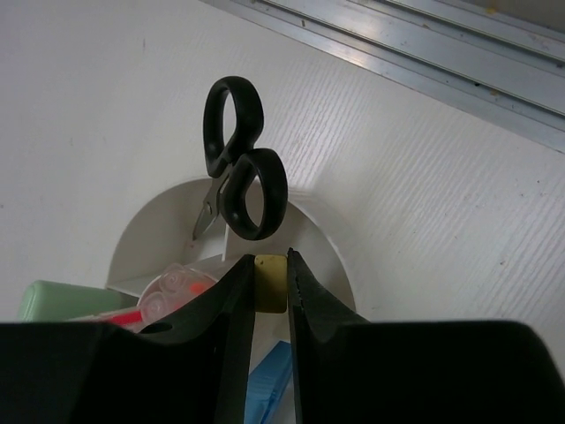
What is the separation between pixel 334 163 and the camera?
250mm

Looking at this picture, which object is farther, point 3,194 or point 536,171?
point 3,194

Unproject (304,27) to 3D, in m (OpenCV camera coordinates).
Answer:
(0.016, -0.148, 0.274)

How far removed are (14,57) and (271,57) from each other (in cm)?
28.2

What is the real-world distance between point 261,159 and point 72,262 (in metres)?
0.294

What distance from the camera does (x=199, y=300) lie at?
9.2cm

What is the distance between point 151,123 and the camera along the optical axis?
301mm

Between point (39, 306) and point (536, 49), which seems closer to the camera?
point (39, 306)

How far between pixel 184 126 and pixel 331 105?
0.405 ft

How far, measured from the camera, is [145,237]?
8.06 inches

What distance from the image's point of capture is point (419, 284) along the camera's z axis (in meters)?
0.235

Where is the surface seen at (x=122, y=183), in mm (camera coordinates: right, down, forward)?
(-146, -28, 313)

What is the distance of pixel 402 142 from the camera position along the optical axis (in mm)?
235

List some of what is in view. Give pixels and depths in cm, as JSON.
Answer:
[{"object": "aluminium rail", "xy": [397, 43], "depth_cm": 25.3}, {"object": "mint-green marker", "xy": [60, 299], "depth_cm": 16.5}, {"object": "light-blue marker", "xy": [276, 381], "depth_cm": 18.9}]

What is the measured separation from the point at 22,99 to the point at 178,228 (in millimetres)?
269

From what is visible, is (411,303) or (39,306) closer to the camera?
(39,306)

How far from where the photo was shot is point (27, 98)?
13.68 inches

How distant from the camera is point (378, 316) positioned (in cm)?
24.5
